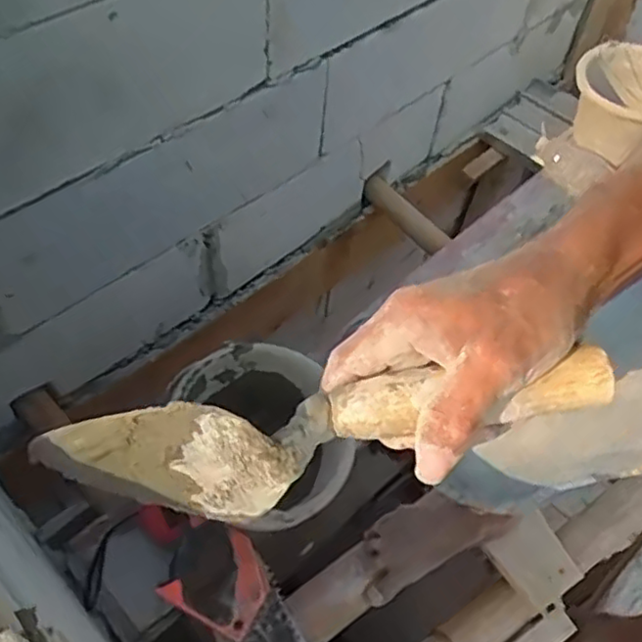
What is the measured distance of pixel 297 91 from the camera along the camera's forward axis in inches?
40.19

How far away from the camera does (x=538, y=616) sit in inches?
35.07

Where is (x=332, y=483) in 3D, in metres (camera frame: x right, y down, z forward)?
(0.015, 0.221, 0.912)

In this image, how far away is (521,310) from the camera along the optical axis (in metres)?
0.293

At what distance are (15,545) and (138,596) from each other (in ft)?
0.620

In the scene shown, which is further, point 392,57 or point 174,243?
point 392,57

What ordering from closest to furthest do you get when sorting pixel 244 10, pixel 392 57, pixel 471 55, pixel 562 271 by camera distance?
pixel 562 271, pixel 244 10, pixel 392 57, pixel 471 55

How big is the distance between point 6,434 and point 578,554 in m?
0.888

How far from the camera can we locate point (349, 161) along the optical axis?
50.59 inches

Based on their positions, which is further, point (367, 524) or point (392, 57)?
point (392, 57)

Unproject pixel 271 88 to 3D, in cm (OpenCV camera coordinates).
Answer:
(-7.2, -33.9, 97.9)

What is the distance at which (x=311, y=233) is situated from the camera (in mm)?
1346

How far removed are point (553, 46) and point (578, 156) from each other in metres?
0.424

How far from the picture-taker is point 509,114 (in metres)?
1.610

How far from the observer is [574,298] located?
11.91 inches

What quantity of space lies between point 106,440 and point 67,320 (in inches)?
29.09

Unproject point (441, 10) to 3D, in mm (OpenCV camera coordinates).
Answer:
(218, -559, 1208)

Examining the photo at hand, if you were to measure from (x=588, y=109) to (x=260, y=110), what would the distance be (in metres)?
0.824

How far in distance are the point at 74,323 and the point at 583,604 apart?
35.77 inches

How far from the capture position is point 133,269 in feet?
3.352

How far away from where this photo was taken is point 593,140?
1466 millimetres

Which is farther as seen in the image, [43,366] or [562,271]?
[43,366]

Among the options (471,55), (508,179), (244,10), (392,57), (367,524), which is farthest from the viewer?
(508,179)
